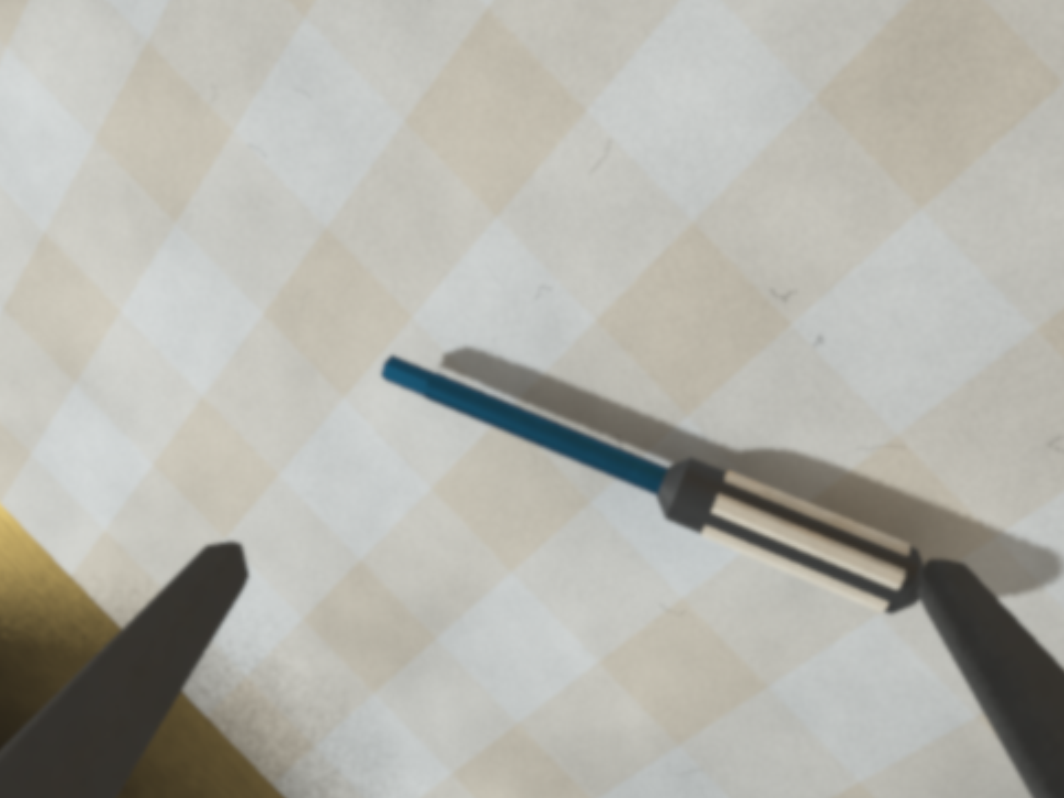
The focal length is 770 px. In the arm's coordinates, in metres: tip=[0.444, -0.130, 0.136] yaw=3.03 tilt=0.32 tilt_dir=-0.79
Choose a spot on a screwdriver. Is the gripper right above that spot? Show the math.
Screwdriver: pixel (708, 501)
Spot straight below the gripper: (656, 438)
Offset right in the picture ~ 0.011 m
Offset up in the picture ~ -0.007 m
Picture right, in the arm's axes = (cos(yaw), sin(yaw)) = (cos(3.03), sin(3.03)) = (-0.994, 0.111)
Picture up, in the arm's axes = (-sin(yaw), cos(yaw)) = (-0.111, -0.994)
Move = offset right * picture right + offset up * picture up = 0.011 * (-0.994, 0.111) + (-0.007) * (-0.111, -0.994) = (-0.010, 0.008) m
Target = tip + move = (0.444, -0.130) + (-0.010, 0.008) = (0.434, -0.122) m
Distance to move = sqrt((-0.010)**2 + 0.008**2) = 0.013 m
Lined up (within 0.02 m)? 0.013 < 0.02, so yes
